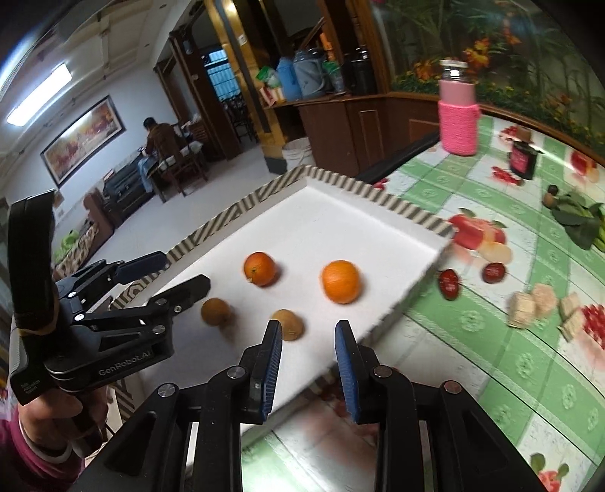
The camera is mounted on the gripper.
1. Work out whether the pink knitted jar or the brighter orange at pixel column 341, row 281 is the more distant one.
The pink knitted jar is further away.
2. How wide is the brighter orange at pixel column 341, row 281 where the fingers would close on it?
About 3.0 cm across.
